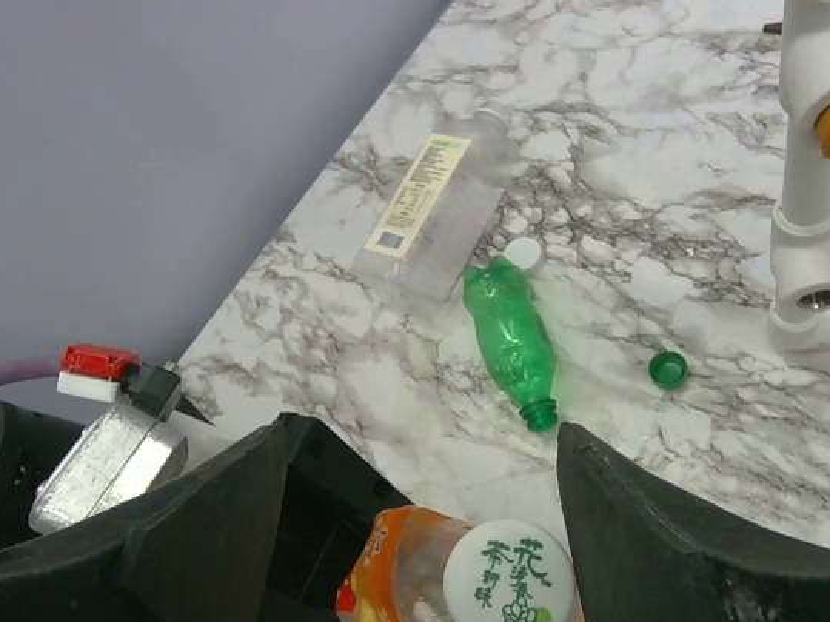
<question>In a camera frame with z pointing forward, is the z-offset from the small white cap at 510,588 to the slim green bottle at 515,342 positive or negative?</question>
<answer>positive</answer>
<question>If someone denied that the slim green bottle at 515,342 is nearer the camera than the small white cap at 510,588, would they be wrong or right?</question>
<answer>right</answer>
